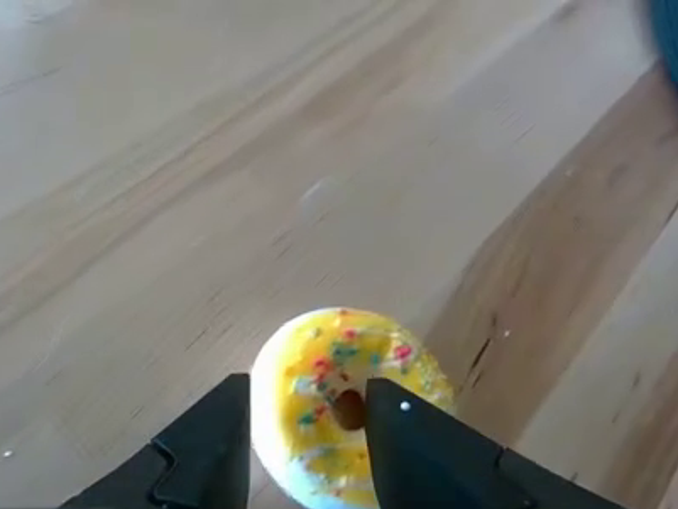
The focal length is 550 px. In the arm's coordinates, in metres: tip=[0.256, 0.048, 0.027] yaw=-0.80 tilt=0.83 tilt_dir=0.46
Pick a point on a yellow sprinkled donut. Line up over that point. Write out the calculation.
Yellow sprinkled donut: pixel (315, 443)
Where the gripper would land: (309, 412)
Gap right in the image ≈ 0.001 m
Gap up in the image ≈ -0.006 m
Image right, in the arm's axes = (cos(yaw), sin(yaw)) = (cos(-0.80), sin(-0.80)) = (0.697, -0.717)
Image up, in the arm's axes = (-sin(yaw), cos(yaw)) = (0.717, 0.697)
Move = gap right × image right + gap up × image up = 0.001 × (0.697, -0.717) + (-0.006) × (0.717, 0.697) = (-0.004, -0.005) m
Target = tip + move = (0.256, 0.048) + (-0.004, -0.005) = (0.252, 0.043) m
Distance to move = √((-0.004)² + (-0.005)²) = 0.006 m
Already lined up (within 0.02 m)? 0.006 < 0.02, so yes
